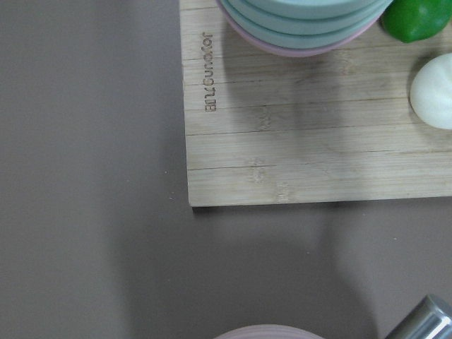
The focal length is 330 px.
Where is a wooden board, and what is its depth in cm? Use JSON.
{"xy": [323, 127], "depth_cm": 28.5}
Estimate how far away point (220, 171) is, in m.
0.292
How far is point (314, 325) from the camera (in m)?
0.298
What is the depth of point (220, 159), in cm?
29.1
